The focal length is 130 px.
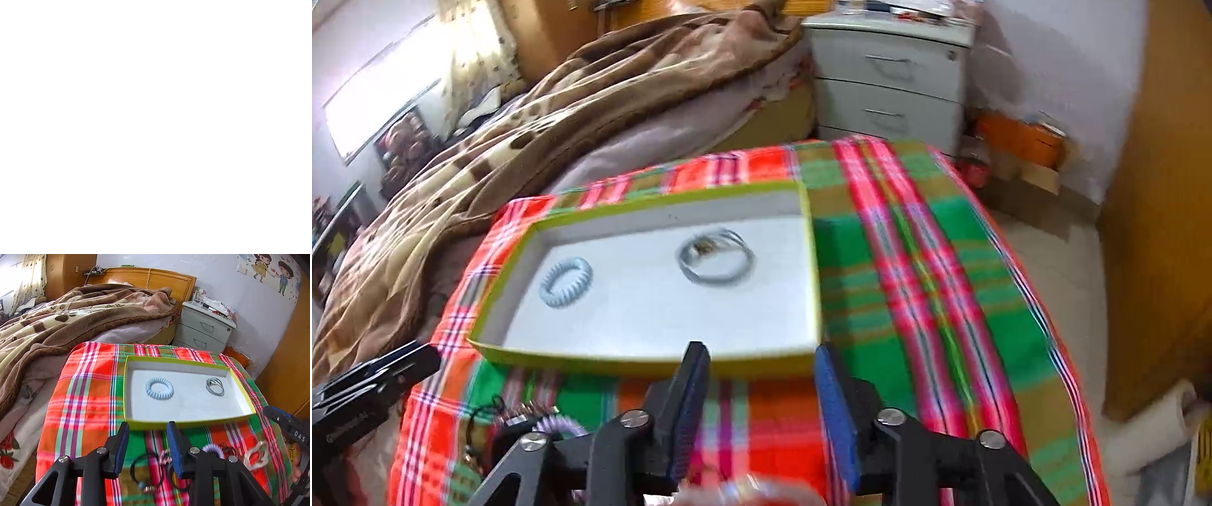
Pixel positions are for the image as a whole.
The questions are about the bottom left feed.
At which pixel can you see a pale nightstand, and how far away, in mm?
(204, 328), 827 mm

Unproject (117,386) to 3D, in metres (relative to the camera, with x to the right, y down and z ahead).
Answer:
(-0.070, 0.012, 0.241)

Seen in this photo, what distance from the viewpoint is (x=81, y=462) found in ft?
0.20

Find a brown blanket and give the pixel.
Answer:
(42, 325)

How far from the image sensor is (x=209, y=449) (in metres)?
0.16

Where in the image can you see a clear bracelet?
(256, 455)

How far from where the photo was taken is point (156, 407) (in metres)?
0.22

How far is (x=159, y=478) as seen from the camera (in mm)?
140

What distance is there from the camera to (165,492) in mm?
126

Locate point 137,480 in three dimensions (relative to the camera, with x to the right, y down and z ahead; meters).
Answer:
(-0.021, 0.130, 0.133)

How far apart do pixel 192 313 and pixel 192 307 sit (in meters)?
0.04

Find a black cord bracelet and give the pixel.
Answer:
(147, 473)

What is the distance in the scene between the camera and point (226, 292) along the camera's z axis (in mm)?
931

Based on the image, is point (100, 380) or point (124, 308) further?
point (124, 308)

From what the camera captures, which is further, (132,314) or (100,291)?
(100,291)

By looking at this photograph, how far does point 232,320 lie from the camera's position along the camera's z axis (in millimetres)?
825

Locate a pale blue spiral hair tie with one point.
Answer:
(159,388)

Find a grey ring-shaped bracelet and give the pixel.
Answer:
(215,386)

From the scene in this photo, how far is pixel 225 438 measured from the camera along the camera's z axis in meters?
0.20

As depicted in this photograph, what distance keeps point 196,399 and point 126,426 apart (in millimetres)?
185

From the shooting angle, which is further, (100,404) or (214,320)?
(214,320)

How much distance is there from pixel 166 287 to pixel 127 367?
926 millimetres

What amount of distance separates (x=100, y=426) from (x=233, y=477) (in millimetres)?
184
